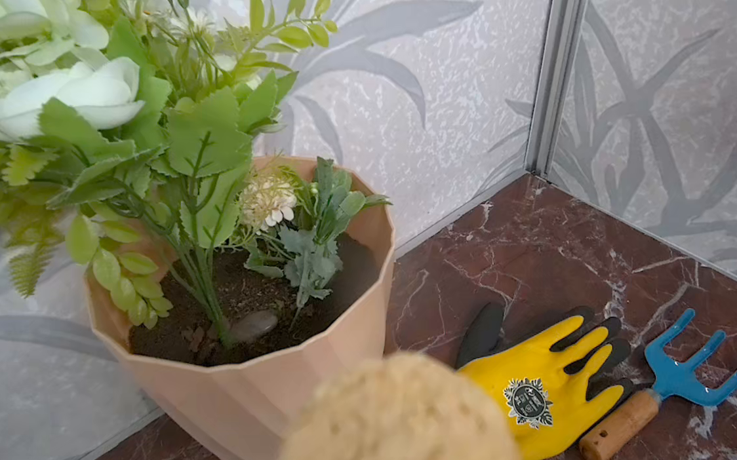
Q: In this picture, how far from the camera is the point at (315,273), in centimetres? Digits only.
A: 32
Q: Let me know the depth of the point at (420,434). I need it in centimetres. Digits only.
A: 7
Q: Camera-to-point at (145,73) range, in centimetres? Digits only.
A: 22
Q: does the point at (548,367) sit closer to the lens than the point at (157,298) does
A: No
Q: Between the point at (420,434) and the point at (240,392), what's the distance, in centimetres? Digits only.
A: 20
Q: Which is the more distant of the point at (54,29) and the point at (240,392)?
A: point at (240,392)
